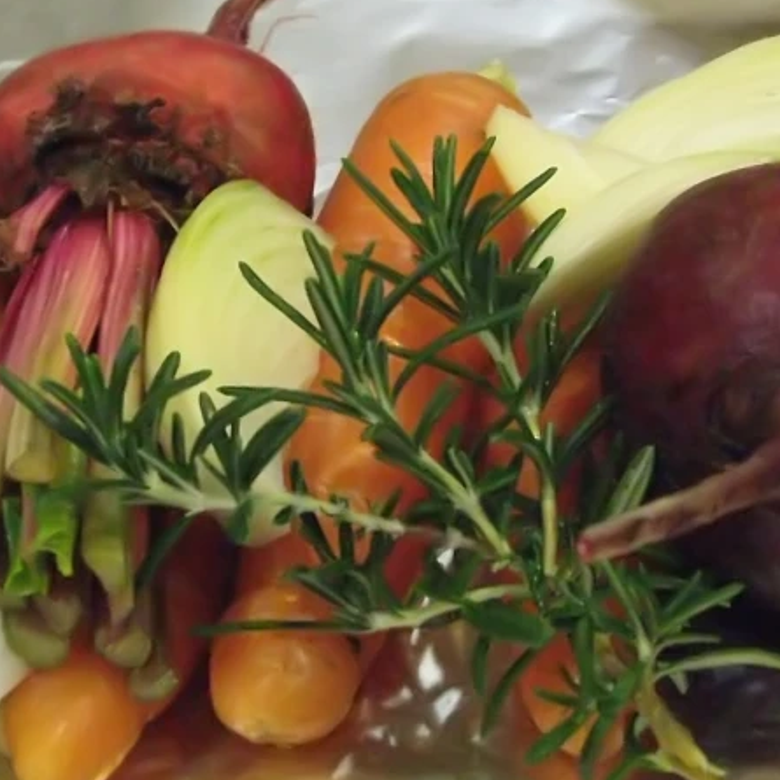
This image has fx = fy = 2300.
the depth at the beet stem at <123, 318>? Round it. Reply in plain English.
Roughly 45 centimetres.

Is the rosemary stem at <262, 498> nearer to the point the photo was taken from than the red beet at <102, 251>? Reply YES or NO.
YES.

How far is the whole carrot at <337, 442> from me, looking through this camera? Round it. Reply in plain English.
Close to 45 centimetres.

